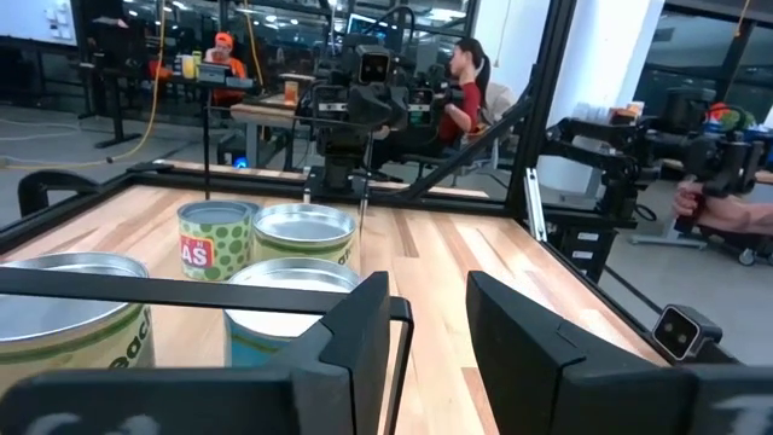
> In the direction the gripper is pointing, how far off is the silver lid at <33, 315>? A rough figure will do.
Approx. 2 centimetres.
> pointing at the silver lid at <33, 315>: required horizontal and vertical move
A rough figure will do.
Left by 14 centimetres; down by 2 centimetres.
